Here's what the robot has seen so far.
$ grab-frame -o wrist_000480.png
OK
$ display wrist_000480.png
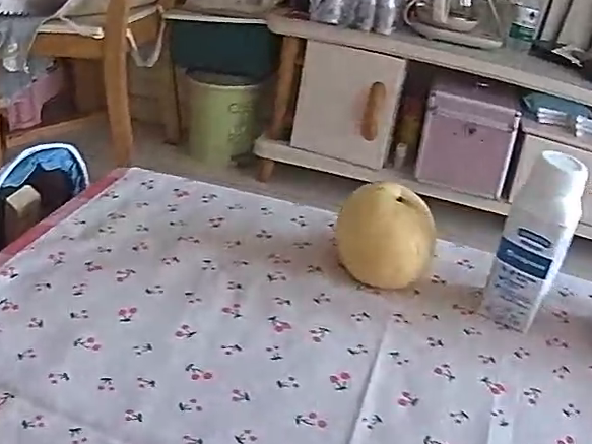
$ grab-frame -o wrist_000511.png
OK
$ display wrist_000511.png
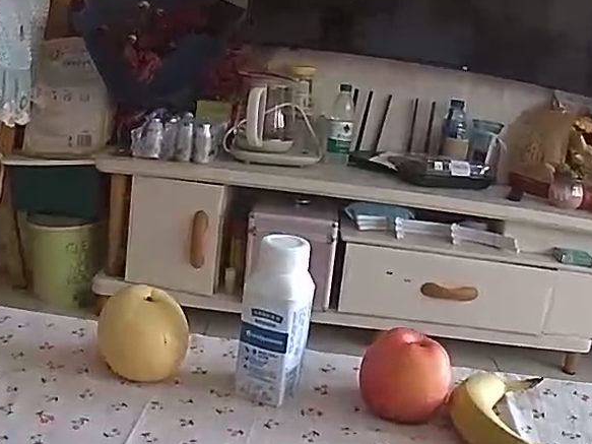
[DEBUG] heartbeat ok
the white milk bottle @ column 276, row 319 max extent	142 millimetres
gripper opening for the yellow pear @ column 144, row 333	80 millimetres
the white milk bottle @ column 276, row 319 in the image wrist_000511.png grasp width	54 millimetres
